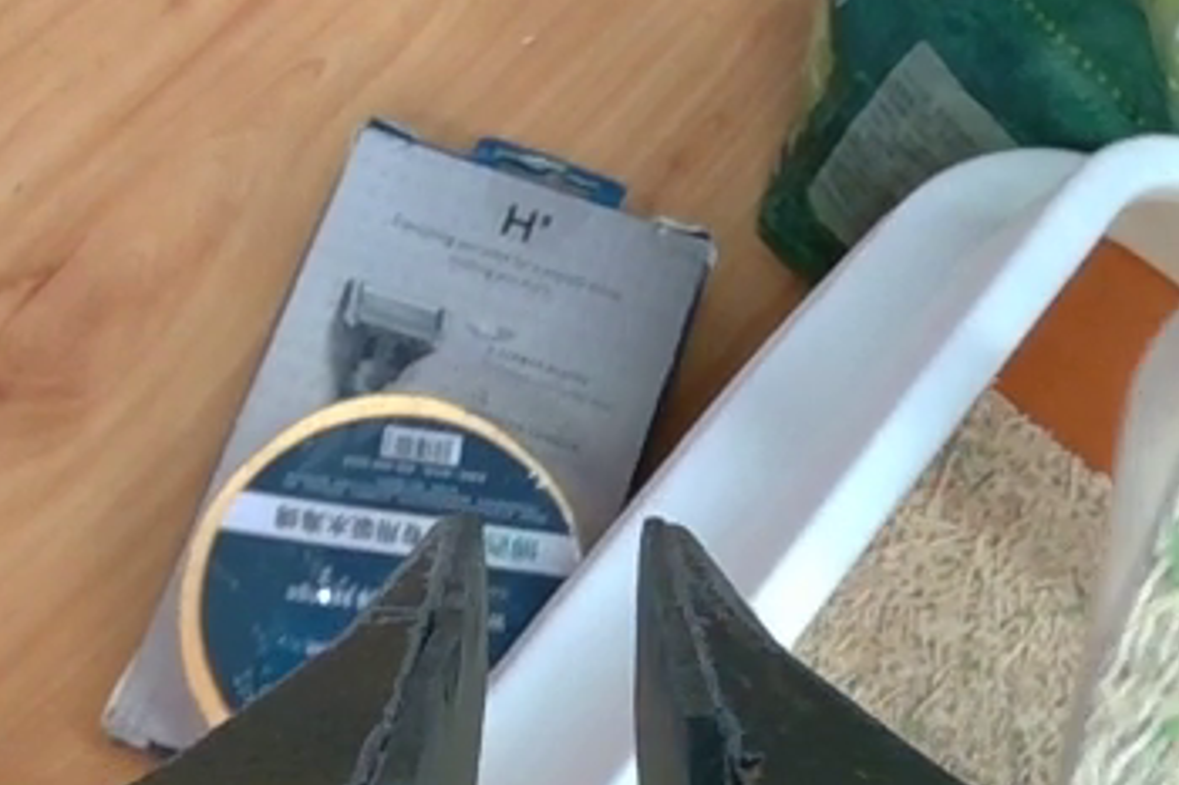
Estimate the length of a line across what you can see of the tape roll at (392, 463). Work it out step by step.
Physical span ≈ 9.7 cm
Edge pixels: (182, 583), (564, 499)
Span in pixels = √((564 - 182)² + (583 - 499)²) = 391 px
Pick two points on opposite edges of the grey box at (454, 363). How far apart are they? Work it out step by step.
Physical span ≈ 11.2 cm
Edge pixels: (289, 303), (649, 435)
Span in pixels = √((649 - 289)² + (435 - 303)²) = 383 px
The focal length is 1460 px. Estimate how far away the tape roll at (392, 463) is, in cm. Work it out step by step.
Distance = focal length × physical span / span in pixels = 1460 × 9.7 / 391 = 36.2 cm
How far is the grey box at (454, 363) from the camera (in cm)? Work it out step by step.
Distance = focal length × physical span / span in pixels = 1460 × 11.2 / 383 = 42.7 cm
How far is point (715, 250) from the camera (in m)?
0.475
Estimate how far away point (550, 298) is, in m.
0.431
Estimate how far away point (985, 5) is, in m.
0.365
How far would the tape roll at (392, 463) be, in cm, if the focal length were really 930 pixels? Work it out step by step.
Distance = focal length × physical span / span in pixels = 930 × 9.7 / 391 = 23.1 cm
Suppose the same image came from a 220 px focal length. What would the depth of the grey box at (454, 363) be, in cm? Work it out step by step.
Distance = focal length × physical span / span in pixels = 220 × 11.2 / 383 = 6.4 cm
